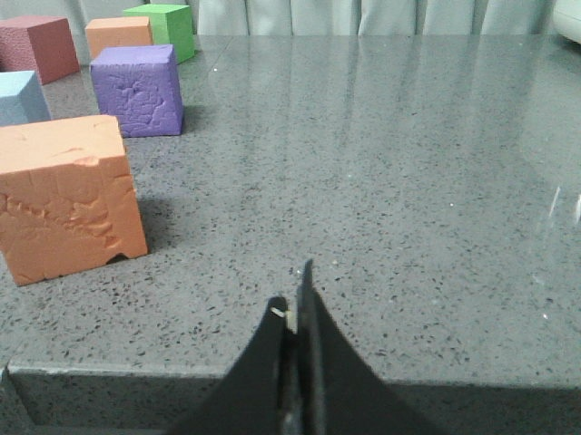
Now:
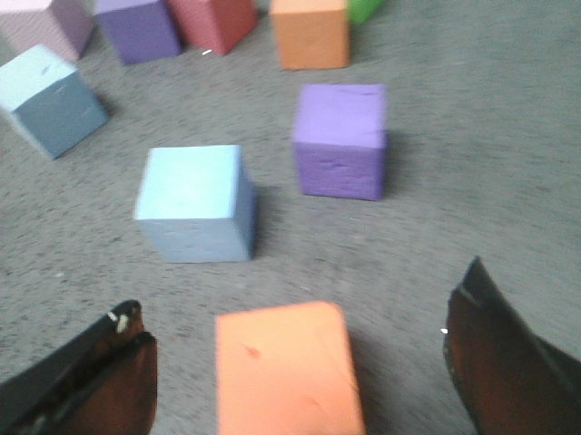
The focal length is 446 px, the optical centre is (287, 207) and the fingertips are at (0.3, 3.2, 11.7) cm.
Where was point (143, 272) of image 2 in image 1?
out of view
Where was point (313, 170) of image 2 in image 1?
[114, 101]
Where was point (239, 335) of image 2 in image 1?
[12, 133]
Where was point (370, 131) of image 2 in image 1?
[160, 58]
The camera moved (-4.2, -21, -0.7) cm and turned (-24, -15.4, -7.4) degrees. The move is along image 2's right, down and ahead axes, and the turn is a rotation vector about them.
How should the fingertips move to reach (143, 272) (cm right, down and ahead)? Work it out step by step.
Match in image 1: out of view, so can't triangulate
Estimated depth ≈ 31.8 cm
Right of the camera = (x - centre x) * depth / focal length = (143 - 287) * 31.8 / 446 = -10.3 cm
Down from the camera = (y - centre y) * depth / focal length = (272 - 207) * 31.8 / 446 = 4.6 cm
Offset = (right, down, depth) - fingertips = (-10.3, 4.6, 31.8) - (0.3, 3.2, 11.7) = (-10.6, 1.4, 20.1) cm
Is that point where the fingertips would close? no
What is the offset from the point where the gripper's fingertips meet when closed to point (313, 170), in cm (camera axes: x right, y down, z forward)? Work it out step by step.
Match in image 1: (114, 101)
Lens distortion: small
With the camera's turn undone = (114, 101) rotated by (24, 15.4, 7.4) degrees = (250, -136)
Disparity in y = -136 - 170 = -306 px
Pixels from centre = -136 - 207 = -343 px
Depth = (focal length * move down - pixels from centre * move ahead) / disparity = (446 * (-21) - (-343) * (-0.7)) / (-306) = (-9366 - 240.1) / (-306) = -9606.1 / (-306) = 31.4 cm
Right of the camera = (x - centre x) * depth / focal length = (313 - 287) * 31.4 / 446 = 1.8 cm
Down from the camera = (y - centre y) * depth / focal length = (170 - 207) * 31.4 / 446 = -2.6 cm
Offset = (right, down, depth) - fingertips = (1.8, -2.6, 31.4) - (0.3, 3.2, 11.7) = (1.5, -5.8, 19.7) cm
Is that point where the fingertips would close? no
